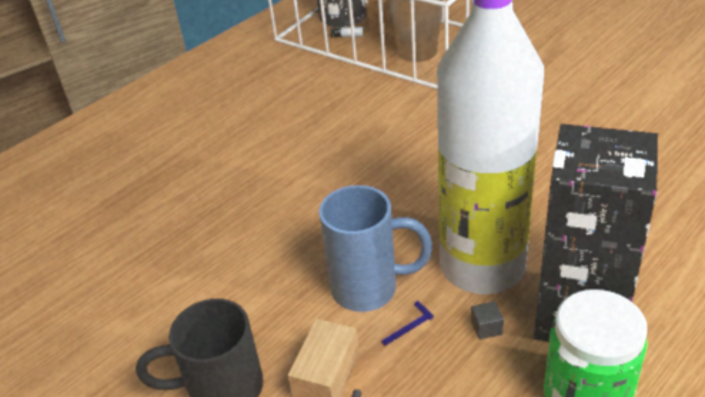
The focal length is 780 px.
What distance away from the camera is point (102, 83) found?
1.727 meters

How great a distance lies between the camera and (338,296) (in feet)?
2.532

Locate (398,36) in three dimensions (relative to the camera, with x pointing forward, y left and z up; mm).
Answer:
(1095, -65, 228)

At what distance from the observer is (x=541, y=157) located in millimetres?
930

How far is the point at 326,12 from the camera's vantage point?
1.193 m

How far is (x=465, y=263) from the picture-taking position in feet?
2.485

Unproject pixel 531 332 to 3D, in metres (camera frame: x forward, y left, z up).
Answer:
(0.738, -0.168, -0.125)

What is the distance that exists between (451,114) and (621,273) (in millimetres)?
190

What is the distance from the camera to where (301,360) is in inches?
26.92

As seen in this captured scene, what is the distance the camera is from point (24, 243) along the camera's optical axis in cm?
89.0

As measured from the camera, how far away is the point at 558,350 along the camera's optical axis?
620 millimetres

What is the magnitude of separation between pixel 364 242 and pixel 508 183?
5.45 inches

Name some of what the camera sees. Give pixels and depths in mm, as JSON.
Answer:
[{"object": "cup", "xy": [421, 14], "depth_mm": 1055}, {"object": "jar", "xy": [594, 357], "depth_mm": 595}]
